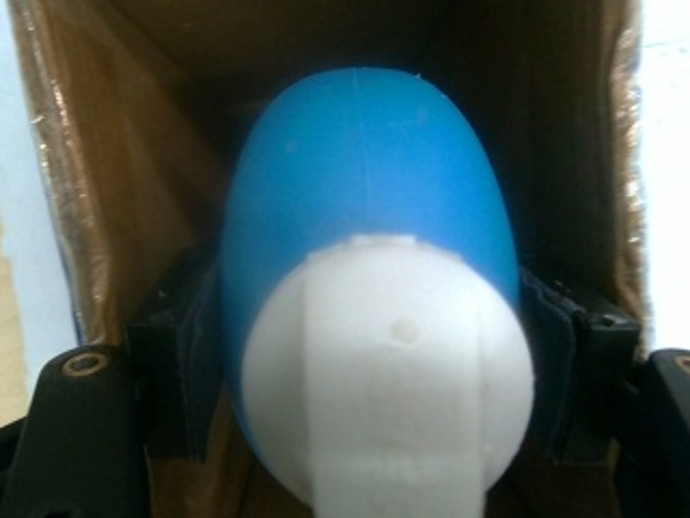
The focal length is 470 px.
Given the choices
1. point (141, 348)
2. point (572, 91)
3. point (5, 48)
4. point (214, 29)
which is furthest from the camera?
point (5, 48)

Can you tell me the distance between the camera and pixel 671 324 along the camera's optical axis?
0.824ft

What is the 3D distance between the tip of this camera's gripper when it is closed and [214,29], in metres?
0.078

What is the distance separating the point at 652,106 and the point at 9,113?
1.076ft

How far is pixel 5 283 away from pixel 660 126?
0.359 m

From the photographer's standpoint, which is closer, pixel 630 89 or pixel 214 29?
pixel 630 89

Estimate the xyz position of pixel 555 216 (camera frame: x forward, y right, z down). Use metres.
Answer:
(0.087, 0.038, -0.008)

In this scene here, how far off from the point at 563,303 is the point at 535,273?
1.0 cm

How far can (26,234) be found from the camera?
239 mm

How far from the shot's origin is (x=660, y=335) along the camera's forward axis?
0.252 meters

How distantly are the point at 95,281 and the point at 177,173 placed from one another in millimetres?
53

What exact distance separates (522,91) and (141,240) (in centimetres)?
9.0

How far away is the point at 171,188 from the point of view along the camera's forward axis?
4.28 inches

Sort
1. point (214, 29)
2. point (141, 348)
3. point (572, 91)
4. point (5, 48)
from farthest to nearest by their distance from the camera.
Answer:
point (5, 48), point (214, 29), point (572, 91), point (141, 348)

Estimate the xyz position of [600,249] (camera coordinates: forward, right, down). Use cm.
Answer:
(7.7, 4.0, -0.2)

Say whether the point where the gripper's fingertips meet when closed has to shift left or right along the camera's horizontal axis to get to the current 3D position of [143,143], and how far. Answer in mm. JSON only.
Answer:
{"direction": "left", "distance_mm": 50}

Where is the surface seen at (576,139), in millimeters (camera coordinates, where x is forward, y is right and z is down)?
(92, 44, -23)

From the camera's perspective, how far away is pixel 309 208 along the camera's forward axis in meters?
0.072

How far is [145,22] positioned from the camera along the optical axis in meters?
0.110

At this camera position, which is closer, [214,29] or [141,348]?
[141,348]

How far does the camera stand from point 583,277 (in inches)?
3.28

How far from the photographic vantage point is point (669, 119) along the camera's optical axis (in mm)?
241

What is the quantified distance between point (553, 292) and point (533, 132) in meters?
0.040

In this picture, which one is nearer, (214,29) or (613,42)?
(613,42)

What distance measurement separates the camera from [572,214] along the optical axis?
9.4 centimetres

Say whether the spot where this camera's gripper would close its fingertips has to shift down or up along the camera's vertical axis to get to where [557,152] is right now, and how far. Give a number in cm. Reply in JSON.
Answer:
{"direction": "up", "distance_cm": 2.9}

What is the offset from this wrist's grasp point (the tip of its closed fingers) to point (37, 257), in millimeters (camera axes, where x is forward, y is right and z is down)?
(127, -169, -7)
